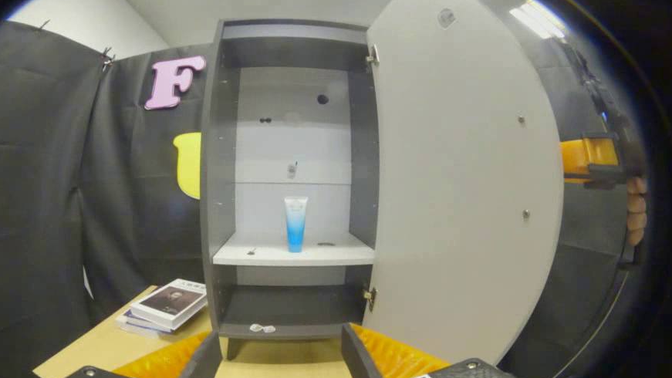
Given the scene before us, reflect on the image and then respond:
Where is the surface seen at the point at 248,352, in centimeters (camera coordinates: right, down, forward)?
(-20.6, 49.6, 48.8)

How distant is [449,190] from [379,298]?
294 mm

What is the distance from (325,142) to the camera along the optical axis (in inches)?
31.35

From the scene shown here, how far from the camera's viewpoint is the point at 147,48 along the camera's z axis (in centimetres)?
153.4

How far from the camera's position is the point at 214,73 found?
0.435 metres

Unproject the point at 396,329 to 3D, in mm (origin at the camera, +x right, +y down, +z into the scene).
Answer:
(122, 270, 359)

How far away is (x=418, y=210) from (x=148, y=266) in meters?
1.079

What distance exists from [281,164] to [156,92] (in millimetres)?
800

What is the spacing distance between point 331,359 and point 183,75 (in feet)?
4.649

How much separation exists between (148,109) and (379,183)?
3.484 feet

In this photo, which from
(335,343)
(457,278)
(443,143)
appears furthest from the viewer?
(335,343)

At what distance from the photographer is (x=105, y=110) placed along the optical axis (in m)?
0.733

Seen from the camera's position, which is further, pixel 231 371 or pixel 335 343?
pixel 335 343

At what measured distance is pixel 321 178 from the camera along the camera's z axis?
790 millimetres

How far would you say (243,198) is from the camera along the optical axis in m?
0.731

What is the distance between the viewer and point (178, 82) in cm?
90.1

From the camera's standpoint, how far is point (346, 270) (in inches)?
29.19

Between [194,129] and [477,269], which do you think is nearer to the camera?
[477,269]

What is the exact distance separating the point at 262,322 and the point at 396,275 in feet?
1.101

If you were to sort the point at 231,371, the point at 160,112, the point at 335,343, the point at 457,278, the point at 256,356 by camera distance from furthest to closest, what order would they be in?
the point at 160,112, the point at 335,343, the point at 256,356, the point at 231,371, the point at 457,278

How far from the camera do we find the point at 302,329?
0.468 meters

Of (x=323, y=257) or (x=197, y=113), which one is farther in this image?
(x=197, y=113)

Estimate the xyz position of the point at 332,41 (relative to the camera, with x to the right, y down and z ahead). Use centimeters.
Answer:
(1.8, -43.1, 53.0)
